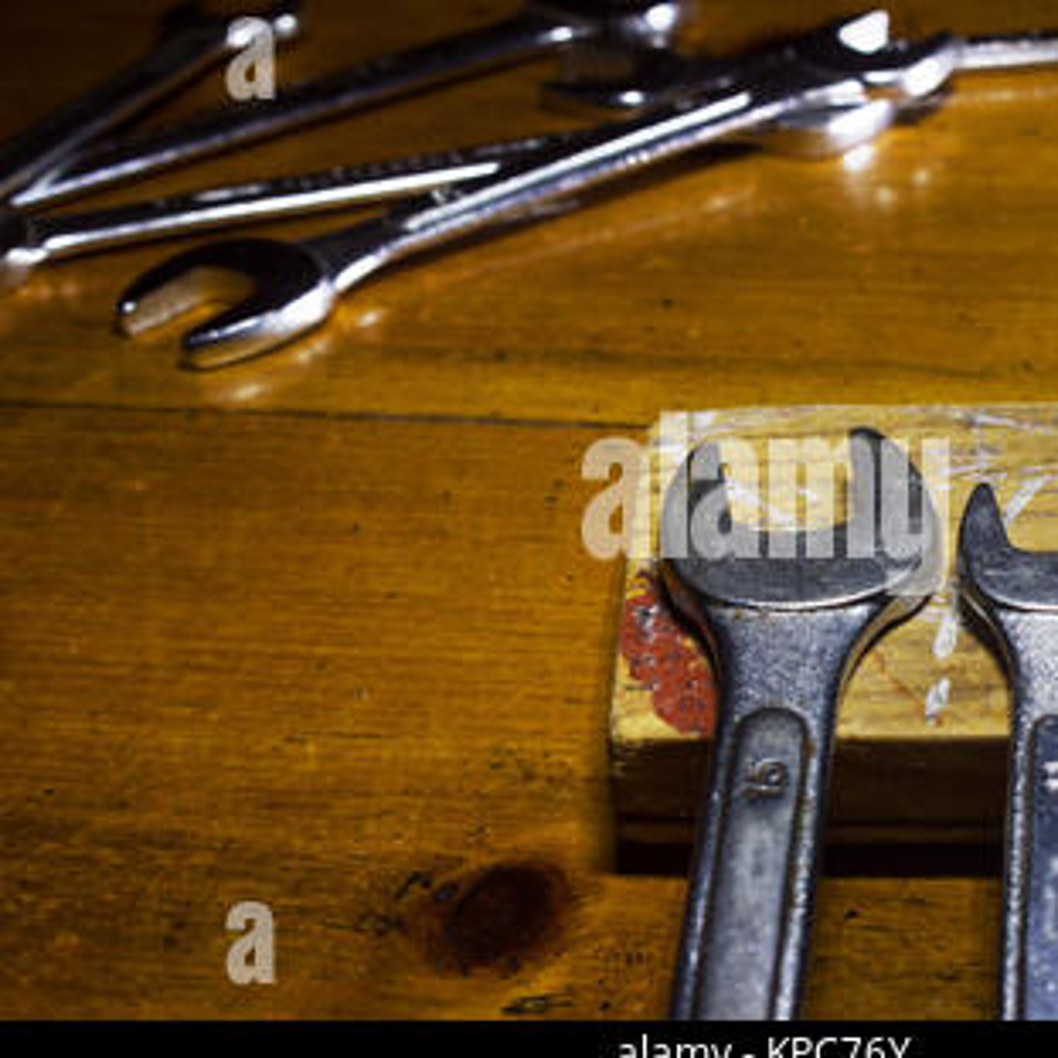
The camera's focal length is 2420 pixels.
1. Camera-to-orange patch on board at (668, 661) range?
About 36.2 centimeters.
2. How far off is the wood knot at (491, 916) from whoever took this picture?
About 36.0 centimeters.
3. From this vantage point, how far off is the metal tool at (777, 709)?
About 34.6 centimeters.
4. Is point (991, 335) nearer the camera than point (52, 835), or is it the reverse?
Point (52, 835).
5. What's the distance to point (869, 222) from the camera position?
About 47.7 centimeters.
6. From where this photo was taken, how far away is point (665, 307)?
About 45.8 centimeters.
